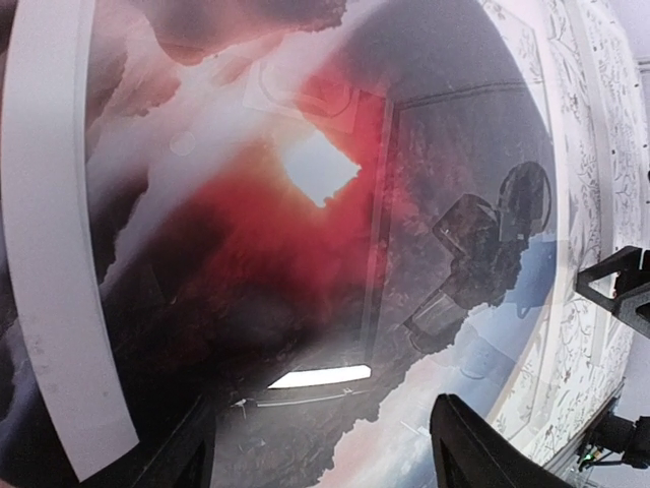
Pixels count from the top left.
Is pixel column 58, row 471 nearer the camera than pixel column 600, row 121 is?
yes
please estimate depth for pixel column 393, row 469
Round it. Reply in plain English.
That's 0.14 m.
Given 0.04 m, is pixel column 139, row 238 nearer the camera than that?
no
closest to cam between pixel column 122, row 443 and pixel column 410, row 107? Reply in plain English.
Pixel column 122, row 443, it seems.
Between pixel column 139, row 238 and pixel column 122, row 443, how far is it? Round it. Reply in plain English.
0.07 m or so.
what is distance of pixel column 417, row 351 to the camera
Round it. Reply in plain English.
0.14 m, roughly.
